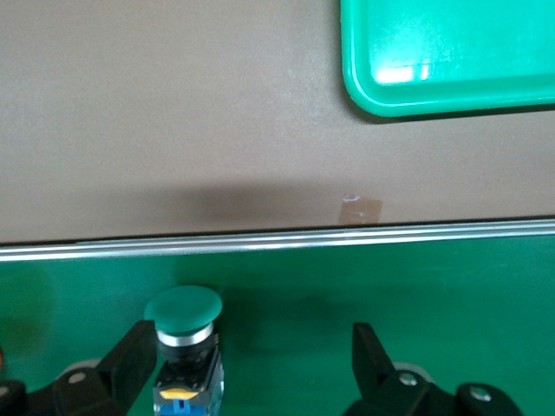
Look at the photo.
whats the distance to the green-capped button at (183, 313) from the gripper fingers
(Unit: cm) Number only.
4.5

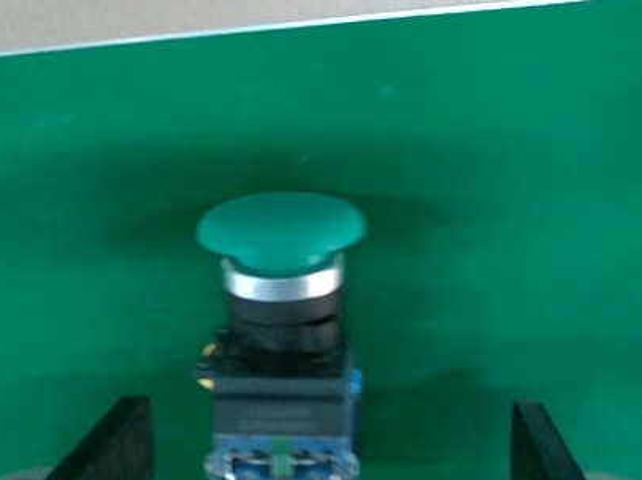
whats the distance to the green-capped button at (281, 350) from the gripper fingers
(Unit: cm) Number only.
3.5

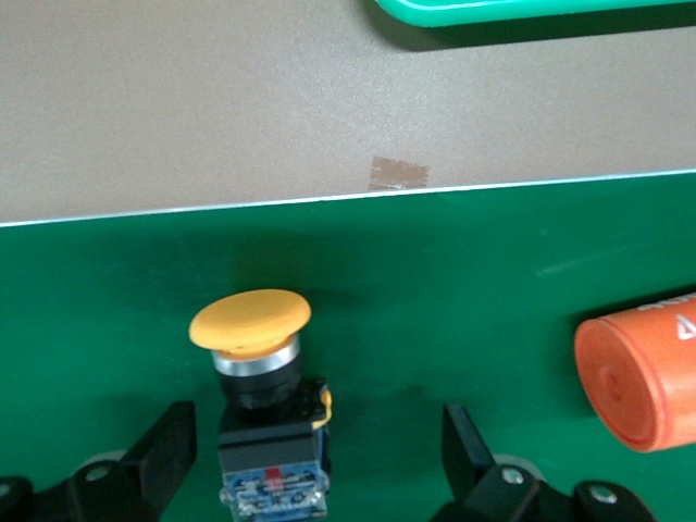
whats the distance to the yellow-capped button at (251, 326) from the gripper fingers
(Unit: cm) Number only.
5.1

